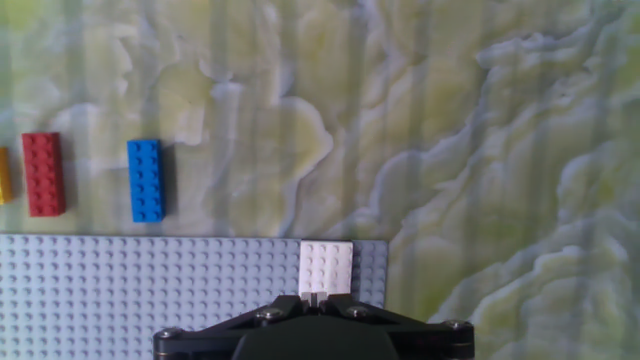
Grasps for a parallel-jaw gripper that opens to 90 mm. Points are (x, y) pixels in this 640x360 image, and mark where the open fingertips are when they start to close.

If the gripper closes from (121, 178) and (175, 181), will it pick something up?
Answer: Yes

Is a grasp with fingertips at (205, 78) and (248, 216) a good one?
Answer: No

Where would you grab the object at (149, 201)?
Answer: [[113, 180], [182, 179]]

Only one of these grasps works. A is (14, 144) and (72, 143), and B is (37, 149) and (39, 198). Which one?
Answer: A

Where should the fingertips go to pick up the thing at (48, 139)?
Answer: [[41, 106], [51, 238]]

